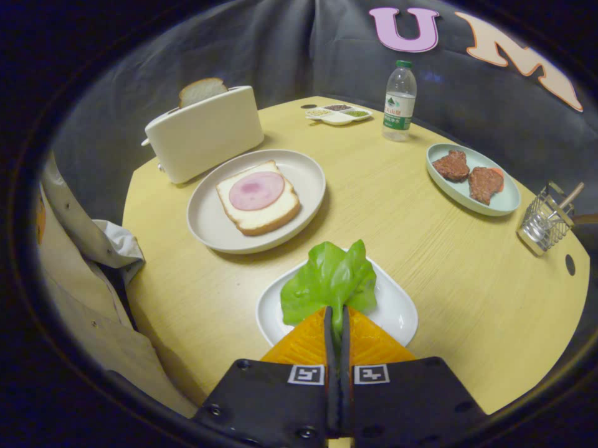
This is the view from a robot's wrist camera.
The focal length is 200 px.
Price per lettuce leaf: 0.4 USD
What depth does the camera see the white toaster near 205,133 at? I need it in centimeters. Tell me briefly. Roughly 31.3 cm.
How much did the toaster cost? I can't tell the toaster's price from the photo.
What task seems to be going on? The gripper seems to be picking up lettuce to make a sandwich.
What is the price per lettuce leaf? 0.4 USD
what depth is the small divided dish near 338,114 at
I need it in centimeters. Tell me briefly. Maybe 46.9 cm.
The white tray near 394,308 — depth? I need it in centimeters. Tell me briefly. Maybe 17.9 cm.
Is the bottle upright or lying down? The bottle is standing upright.
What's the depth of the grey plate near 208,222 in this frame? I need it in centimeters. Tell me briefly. It's 27.9 cm away.
